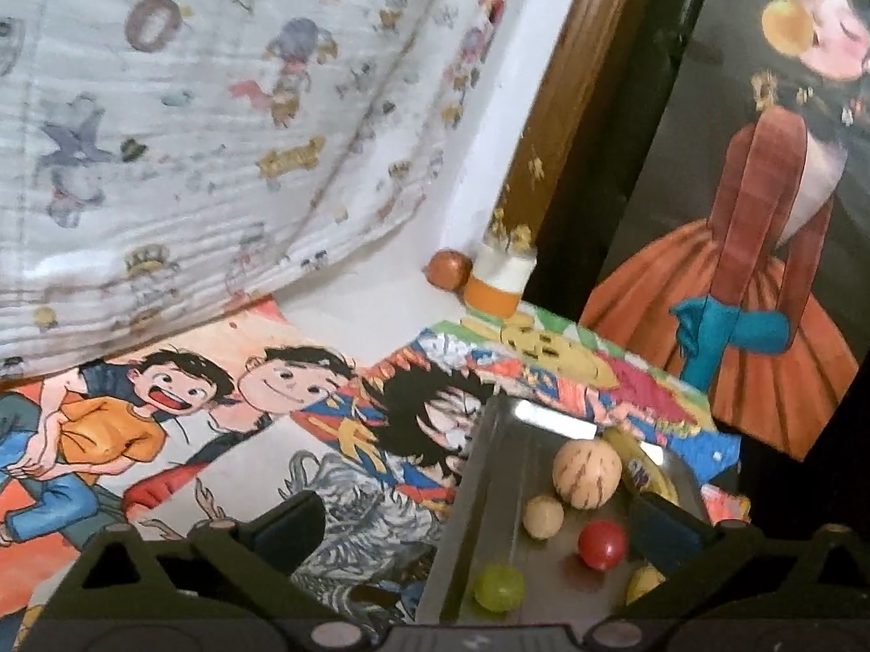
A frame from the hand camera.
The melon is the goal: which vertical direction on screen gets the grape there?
up

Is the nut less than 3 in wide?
yes

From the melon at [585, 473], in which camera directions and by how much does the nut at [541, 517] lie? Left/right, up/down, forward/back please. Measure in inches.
1.4 in left, 0.8 in down and 1.4 in back

